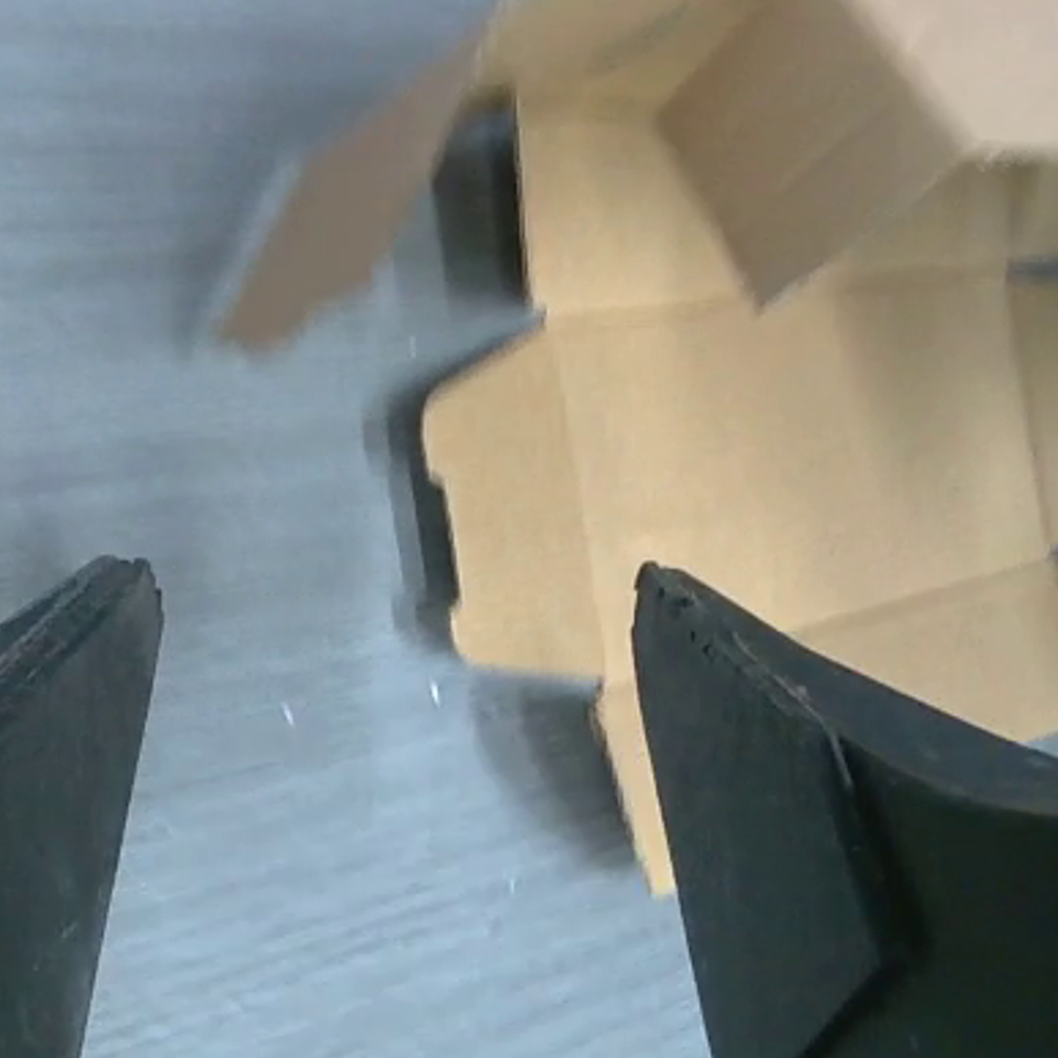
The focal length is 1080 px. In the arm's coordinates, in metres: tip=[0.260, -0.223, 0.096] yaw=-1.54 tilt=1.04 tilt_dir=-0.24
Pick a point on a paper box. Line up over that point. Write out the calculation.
Paper box: at (848, 127)
Going straight down, the gripper lands at: (233, 588)
Gap right in the picture ~ 0.071 m
Gap up in the picture ~ 0.073 m
Picture right, in the arm's axes = (cos(yaw), sin(yaw)) = (cos(-1.54), sin(-1.54)) = (0.031, -1.000)
Picture up, in the arm's axes = (-sin(yaw), cos(yaw)) = (1.000, 0.031)
Move = gap right * picture right + gap up * picture up = 0.071 * (0.031, -1.000) + 0.073 * (1.000, 0.031) = (0.075, -0.069) m
Target = tip + move = (0.260, -0.223) + (0.075, -0.069) = (0.335, -0.292) m
Distance to move = sqrt(0.075**2 + (-0.069)**2) = 0.102 m
Lined up before moving (within 0.02 m)? 0.102 >= 0.02, so no
